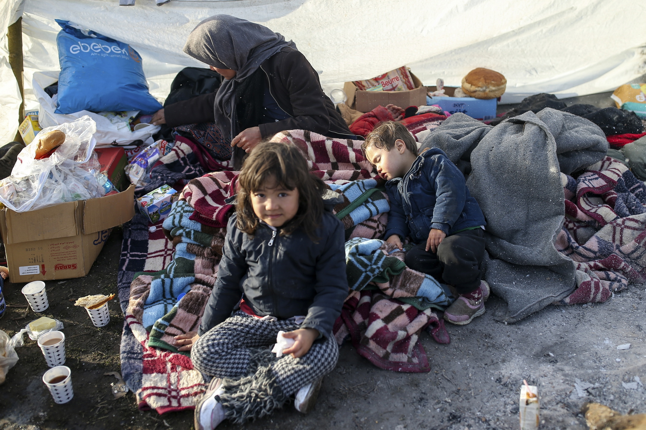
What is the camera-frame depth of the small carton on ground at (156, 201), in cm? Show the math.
Edge pixels: (140, 211), (176, 191)
Real size parallel to the image plane ≈ 31.4 cm
Size in the image = √((176 - 140)² + (211 - 191)²) = 41 px
Focal length ≈ 450 px
Distance = focal length × real size / size in the image = 450 × 31.4 / 41 = 344.6 cm
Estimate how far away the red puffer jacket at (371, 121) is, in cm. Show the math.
Edge pixels: (353, 133), (389, 110)
Real size parallel to the image plane ≈ 38.0 cm
Size in the image = √((389 - 353)² + (133 - 110)²) = 43 px
Distance = focal length × real size / size in the image = 450 × 38.0 / 43 = 397.7 cm
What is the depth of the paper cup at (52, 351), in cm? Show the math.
Edge pixels: (51, 331), (51, 367)
Real size parallel to the image plane ≈ 17.7 cm
Size in the image = 367 - 331 = 36 px
Distance = focal length × real size / size in the image = 450 × 17.7 / 36 = 221.2 cm
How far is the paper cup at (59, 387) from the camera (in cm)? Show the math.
Edge pixels: (58, 365), (58, 404)
Real size parallel to the image plane ≈ 16.6 cm
Size in the image = 404 - 365 = 39 px
Distance = focal length × real size / size in the image = 450 × 16.6 / 39 = 191.5 cm
